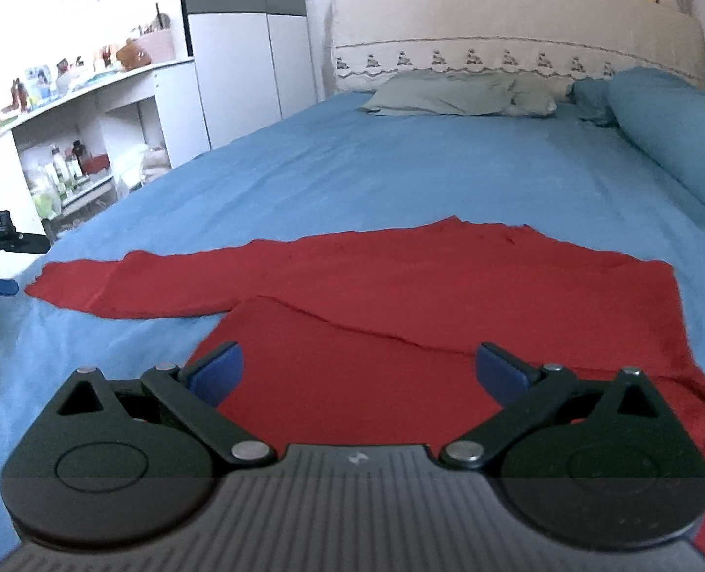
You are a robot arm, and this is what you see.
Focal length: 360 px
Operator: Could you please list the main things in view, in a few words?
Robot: Bed, red garment, pillows, headboard, white cabinet, cluttered shelves, gripper
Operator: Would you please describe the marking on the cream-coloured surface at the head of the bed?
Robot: It has a row of small dark motifs running between decorative border lines.
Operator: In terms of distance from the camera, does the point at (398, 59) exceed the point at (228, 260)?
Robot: Yes.
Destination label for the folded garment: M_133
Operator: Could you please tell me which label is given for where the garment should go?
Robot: The garment should go to the place labelled M_133.
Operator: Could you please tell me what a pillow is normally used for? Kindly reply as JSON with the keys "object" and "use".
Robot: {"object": "pillow", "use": "supporting the head while resting or sleeping"}
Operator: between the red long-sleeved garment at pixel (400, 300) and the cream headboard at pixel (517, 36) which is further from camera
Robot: From the camera's viewpoint, the farther of the red long-sleeved garment at pixel (400, 300) and the cream headboard at pixel (517, 36) is the cream headboard.
